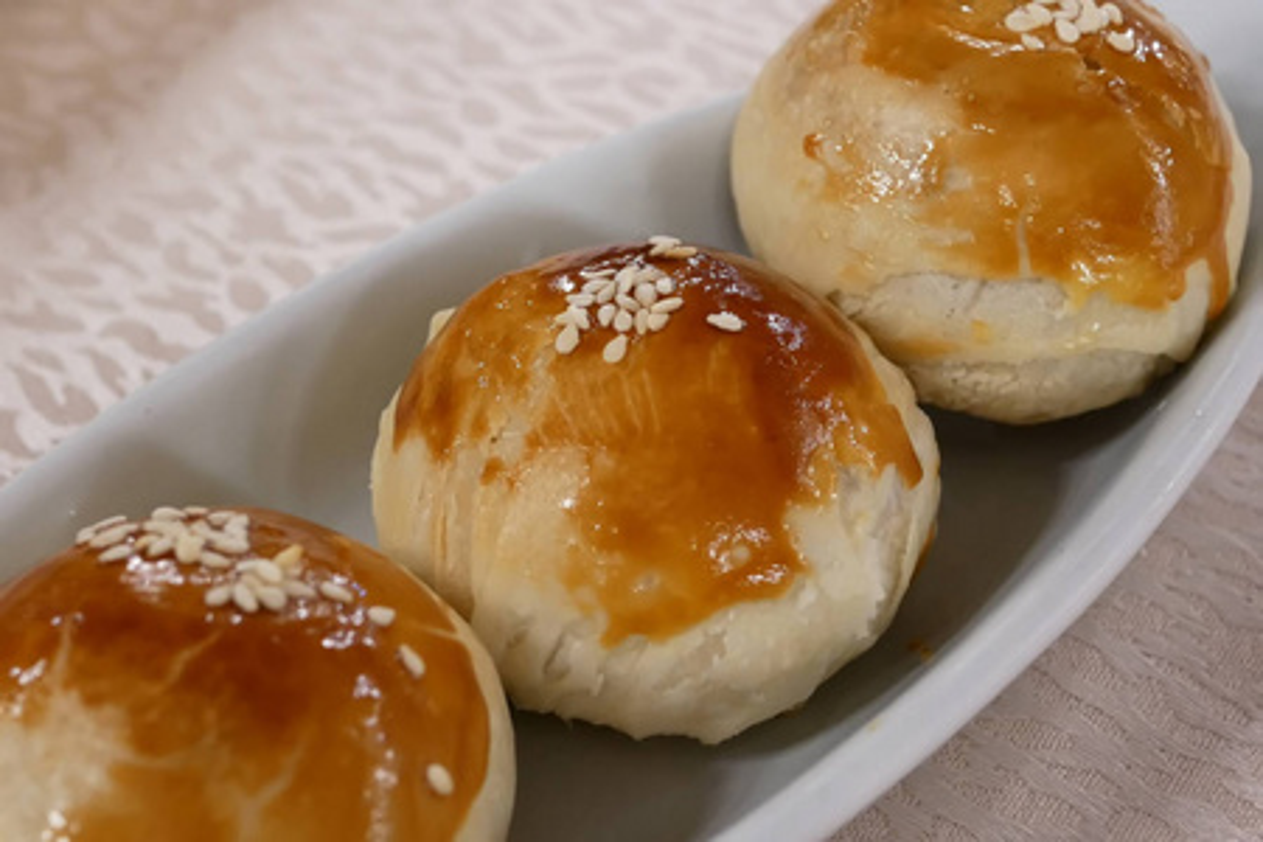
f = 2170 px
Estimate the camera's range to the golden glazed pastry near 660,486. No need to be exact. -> Maybe 8 inches.
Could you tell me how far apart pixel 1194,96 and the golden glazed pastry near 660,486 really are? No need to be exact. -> Roughly 3 inches in a straight line.
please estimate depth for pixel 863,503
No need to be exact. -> That's 8 inches.
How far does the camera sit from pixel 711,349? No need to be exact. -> Approximately 8 inches.
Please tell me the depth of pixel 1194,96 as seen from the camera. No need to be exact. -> The camera is 9 inches from pixel 1194,96.
